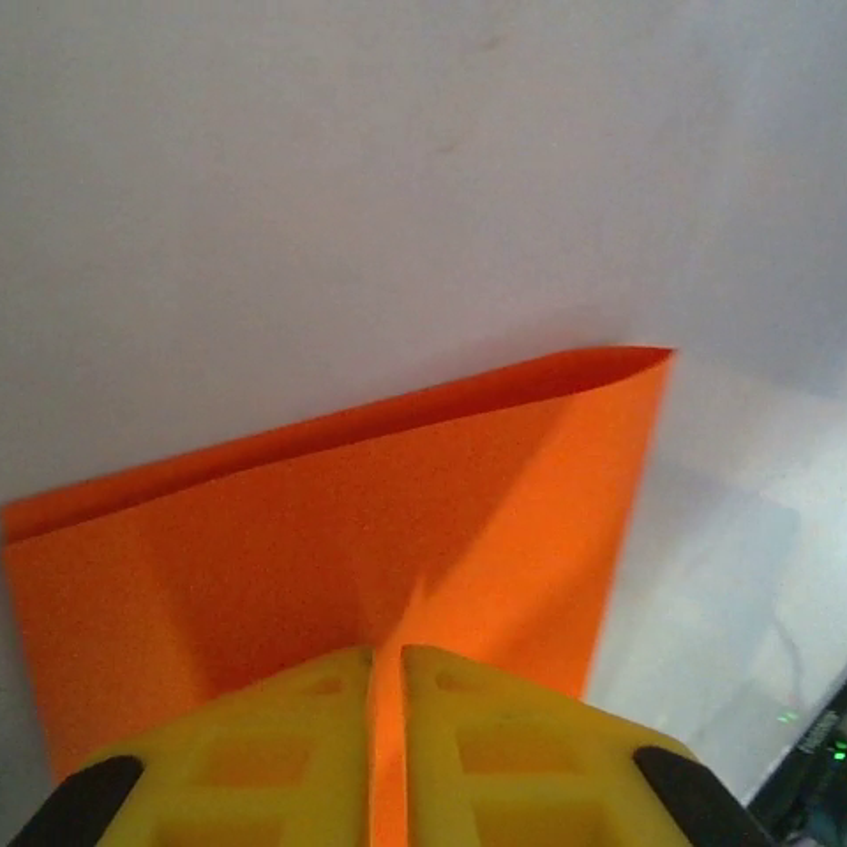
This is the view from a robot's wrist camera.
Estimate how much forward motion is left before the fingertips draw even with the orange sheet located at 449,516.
Around 13 mm to go.
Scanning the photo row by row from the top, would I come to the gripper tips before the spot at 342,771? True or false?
True.
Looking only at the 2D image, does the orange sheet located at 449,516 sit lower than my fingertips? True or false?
False.
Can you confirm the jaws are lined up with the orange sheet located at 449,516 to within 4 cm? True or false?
true
